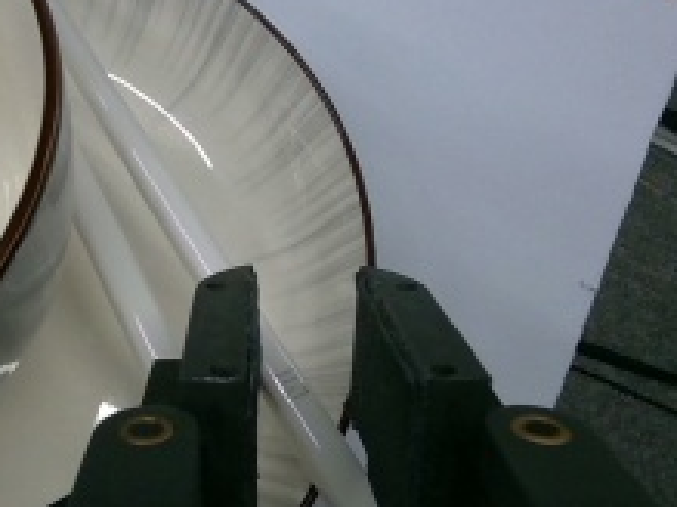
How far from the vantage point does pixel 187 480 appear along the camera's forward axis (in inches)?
2.29

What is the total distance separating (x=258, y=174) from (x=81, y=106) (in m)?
0.044

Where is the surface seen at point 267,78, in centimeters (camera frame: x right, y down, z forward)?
(-1.7, -3.9, 15.3)

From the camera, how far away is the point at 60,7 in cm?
15.3

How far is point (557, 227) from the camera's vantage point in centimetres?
18.5

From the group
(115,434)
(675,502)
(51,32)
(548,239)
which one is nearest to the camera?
(115,434)

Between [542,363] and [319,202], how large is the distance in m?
0.067

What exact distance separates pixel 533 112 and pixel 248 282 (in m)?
0.133

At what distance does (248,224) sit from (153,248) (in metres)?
0.022

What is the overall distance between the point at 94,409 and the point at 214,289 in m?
0.056

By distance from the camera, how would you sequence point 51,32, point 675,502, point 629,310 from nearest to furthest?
point 51,32, point 675,502, point 629,310

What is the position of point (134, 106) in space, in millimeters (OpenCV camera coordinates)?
(-50, -36, 161)

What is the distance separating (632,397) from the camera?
2.940 ft

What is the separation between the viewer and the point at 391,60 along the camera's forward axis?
20.0 centimetres

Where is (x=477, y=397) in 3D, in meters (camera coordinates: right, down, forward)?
(0.015, 0.015, 0.074)

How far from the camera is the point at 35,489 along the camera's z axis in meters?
0.120

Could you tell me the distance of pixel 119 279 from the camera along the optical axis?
0.376 feet

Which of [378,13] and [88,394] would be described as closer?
[88,394]

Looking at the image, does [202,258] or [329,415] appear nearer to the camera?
[329,415]

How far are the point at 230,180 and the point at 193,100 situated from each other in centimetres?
2.3

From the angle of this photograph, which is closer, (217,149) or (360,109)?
(217,149)

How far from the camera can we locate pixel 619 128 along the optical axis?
0.206 m

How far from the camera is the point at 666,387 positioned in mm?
915
